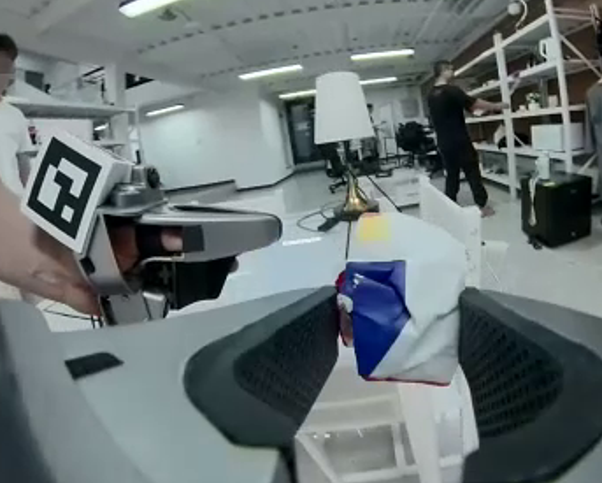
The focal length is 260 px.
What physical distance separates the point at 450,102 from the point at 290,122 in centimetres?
414.5

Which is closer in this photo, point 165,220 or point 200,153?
point 165,220

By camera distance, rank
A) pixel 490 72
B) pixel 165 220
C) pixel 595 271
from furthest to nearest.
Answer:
pixel 490 72 → pixel 595 271 → pixel 165 220

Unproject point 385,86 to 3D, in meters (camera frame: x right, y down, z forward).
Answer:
(1.563, -3.107, 4.552)

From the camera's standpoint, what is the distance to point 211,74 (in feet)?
16.54

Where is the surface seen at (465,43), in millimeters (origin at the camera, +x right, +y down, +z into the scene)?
(2863, -3626, 3273)

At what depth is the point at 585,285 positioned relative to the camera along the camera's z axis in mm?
958

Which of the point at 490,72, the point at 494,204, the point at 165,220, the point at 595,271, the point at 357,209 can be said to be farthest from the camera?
the point at 490,72

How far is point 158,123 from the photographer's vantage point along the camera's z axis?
5710 mm

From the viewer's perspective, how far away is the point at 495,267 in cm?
146.2

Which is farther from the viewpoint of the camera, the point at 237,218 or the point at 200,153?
the point at 200,153

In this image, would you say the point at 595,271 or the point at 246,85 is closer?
the point at 595,271

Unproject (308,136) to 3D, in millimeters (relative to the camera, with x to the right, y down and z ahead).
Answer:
(65, -2226, 5505)

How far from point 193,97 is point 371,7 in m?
4.22

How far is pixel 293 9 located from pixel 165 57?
98.71 inches

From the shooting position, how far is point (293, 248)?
0.61 metres

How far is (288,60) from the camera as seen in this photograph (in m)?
4.83

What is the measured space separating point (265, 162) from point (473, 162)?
4.42m

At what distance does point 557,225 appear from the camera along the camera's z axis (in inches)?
50.43

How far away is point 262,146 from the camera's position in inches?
217.85

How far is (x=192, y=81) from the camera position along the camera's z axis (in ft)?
16.45

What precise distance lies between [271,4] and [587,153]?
4.06m

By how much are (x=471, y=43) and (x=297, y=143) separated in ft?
13.65
